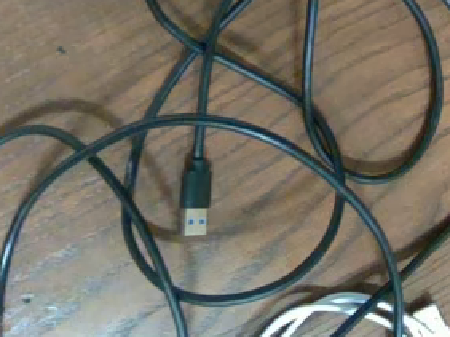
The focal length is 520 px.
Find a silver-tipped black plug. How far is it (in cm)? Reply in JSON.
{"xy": [197, 195], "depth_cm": 24.5}
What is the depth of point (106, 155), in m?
0.246
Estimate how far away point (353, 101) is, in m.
0.260
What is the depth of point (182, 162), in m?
0.249
